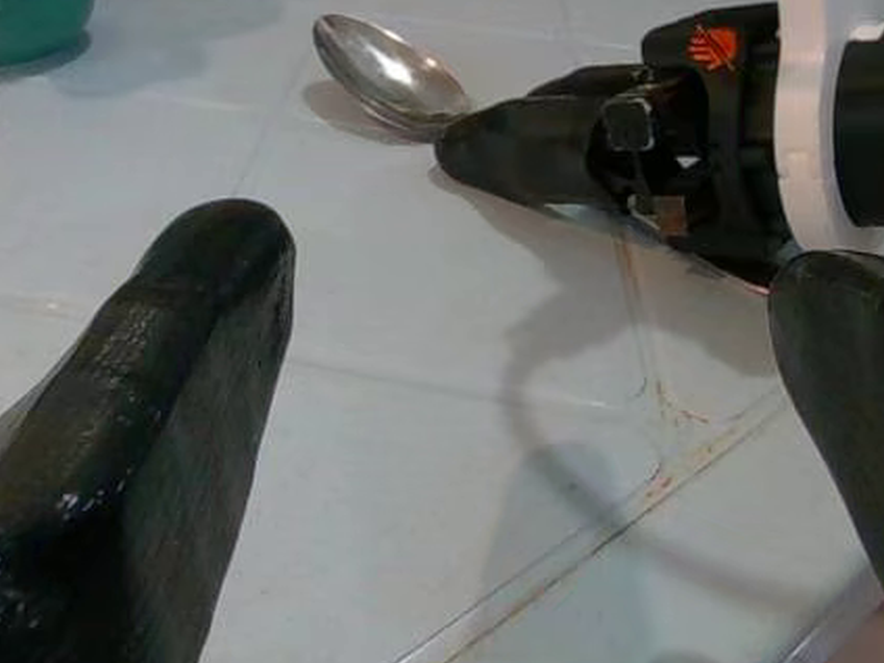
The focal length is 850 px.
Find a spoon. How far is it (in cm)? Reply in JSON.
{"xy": [397, 80], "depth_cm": 28.4}
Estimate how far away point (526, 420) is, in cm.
18.0
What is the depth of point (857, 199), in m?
0.18
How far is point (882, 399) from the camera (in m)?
0.08
